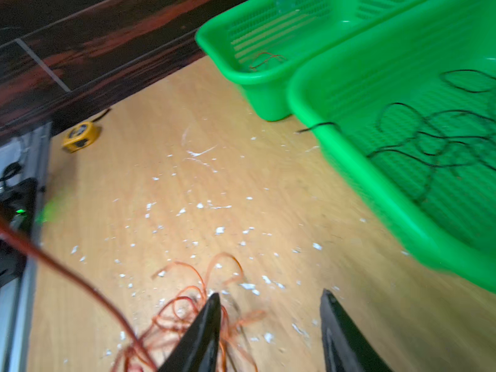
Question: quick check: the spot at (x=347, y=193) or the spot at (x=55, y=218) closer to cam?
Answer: the spot at (x=347, y=193)

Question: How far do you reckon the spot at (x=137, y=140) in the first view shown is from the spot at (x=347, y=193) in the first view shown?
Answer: ~393mm

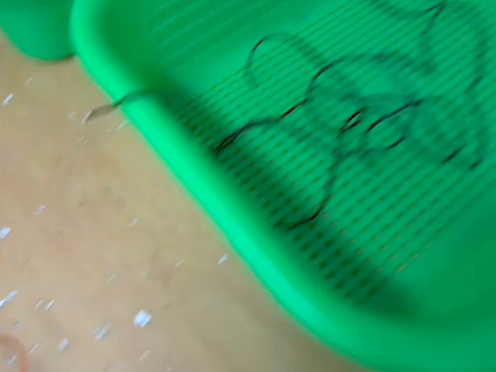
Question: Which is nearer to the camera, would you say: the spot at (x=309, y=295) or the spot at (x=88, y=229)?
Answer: the spot at (x=309, y=295)

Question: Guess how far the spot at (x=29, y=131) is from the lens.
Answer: ~313mm

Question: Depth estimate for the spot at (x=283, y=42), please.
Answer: ~370mm

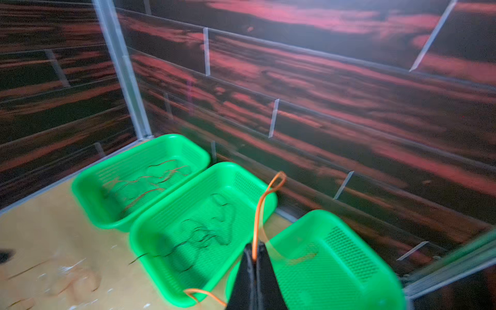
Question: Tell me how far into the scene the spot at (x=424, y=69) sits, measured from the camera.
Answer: ~287mm

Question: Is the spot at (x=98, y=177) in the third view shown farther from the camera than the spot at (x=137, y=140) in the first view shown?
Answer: yes

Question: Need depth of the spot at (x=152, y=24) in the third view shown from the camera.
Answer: ~535mm

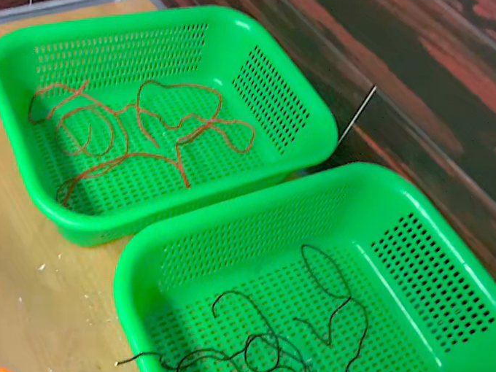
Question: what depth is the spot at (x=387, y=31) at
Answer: ~558mm

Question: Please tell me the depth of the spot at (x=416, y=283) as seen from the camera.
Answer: ~596mm

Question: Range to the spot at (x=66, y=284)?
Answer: ~479mm

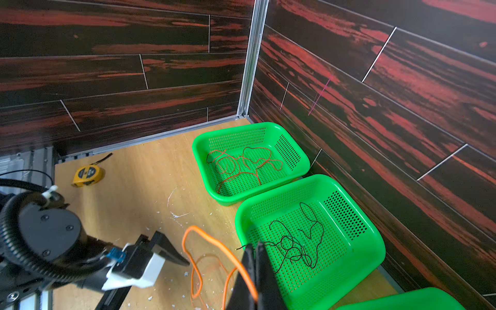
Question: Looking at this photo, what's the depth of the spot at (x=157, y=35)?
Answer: ~536mm

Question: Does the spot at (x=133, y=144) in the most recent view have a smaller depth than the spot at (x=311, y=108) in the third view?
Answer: no

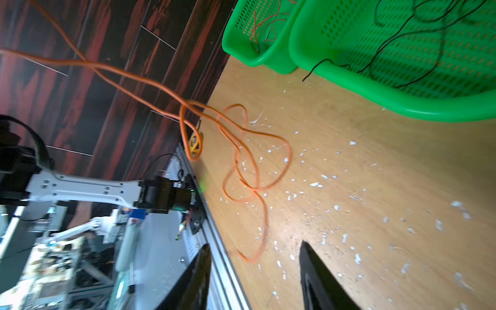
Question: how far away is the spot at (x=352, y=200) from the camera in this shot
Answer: ~238mm

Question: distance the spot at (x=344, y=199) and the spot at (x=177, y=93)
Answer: ~676mm

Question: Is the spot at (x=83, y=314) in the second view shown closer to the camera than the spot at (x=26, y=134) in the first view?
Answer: yes

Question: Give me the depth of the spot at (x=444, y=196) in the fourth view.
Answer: ~579mm

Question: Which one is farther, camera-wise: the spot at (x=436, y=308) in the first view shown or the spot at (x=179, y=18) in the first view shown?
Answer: the spot at (x=179, y=18) in the first view shown

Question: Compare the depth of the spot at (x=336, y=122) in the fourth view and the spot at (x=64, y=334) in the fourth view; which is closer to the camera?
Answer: the spot at (x=64, y=334) in the fourth view

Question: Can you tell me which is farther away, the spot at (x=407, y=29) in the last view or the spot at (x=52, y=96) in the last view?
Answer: the spot at (x=52, y=96) in the last view

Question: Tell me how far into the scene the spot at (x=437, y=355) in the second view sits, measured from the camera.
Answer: ~169mm

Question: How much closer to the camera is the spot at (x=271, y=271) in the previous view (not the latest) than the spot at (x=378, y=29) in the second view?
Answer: 312mm

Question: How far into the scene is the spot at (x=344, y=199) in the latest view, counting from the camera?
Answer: ~245mm

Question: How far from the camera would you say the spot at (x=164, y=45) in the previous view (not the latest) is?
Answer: ~564mm

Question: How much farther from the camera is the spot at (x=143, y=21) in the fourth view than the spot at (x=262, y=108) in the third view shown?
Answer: 138mm

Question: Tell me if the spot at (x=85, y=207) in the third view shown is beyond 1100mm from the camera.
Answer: no

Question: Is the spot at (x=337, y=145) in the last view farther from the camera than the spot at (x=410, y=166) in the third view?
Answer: no

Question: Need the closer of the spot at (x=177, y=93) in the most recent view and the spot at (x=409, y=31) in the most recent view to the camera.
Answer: the spot at (x=409, y=31) in the most recent view

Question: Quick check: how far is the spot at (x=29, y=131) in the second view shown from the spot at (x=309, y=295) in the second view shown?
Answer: ~236mm

